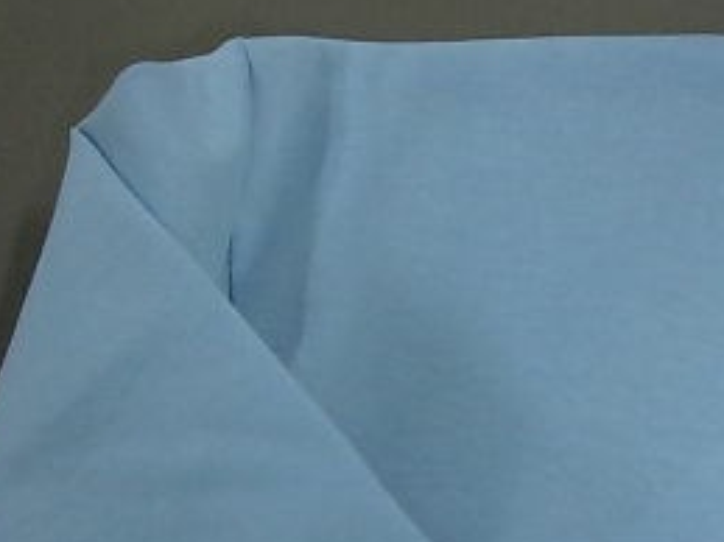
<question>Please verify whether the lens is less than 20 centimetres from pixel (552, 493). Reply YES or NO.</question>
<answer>NO</answer>
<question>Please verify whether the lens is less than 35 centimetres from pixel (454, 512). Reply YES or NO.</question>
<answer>YES</answer>
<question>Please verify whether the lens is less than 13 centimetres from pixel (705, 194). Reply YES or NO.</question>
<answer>NO</answer>
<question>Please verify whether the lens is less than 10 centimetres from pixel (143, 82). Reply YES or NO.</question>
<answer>NO</answer>
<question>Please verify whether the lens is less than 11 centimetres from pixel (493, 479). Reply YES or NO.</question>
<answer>NO</answer>
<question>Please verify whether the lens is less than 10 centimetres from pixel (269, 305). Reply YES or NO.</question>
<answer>NO</answer>
